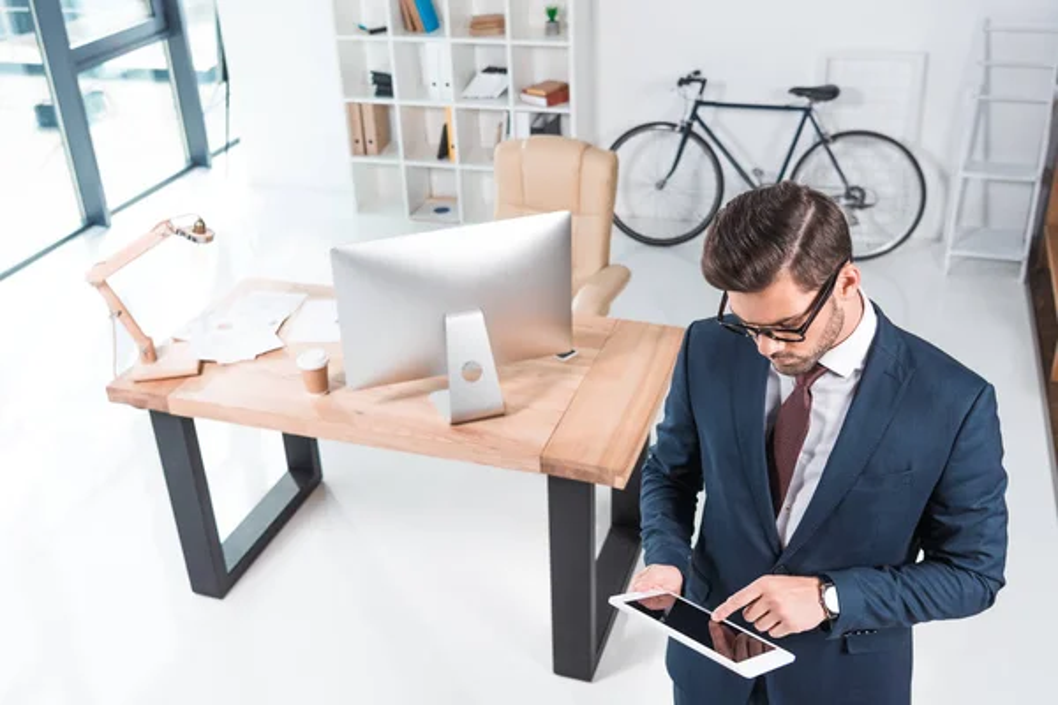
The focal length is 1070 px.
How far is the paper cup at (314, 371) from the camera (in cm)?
280.7
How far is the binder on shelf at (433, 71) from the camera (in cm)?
557.6
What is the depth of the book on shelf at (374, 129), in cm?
592.2
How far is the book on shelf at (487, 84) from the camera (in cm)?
557.4
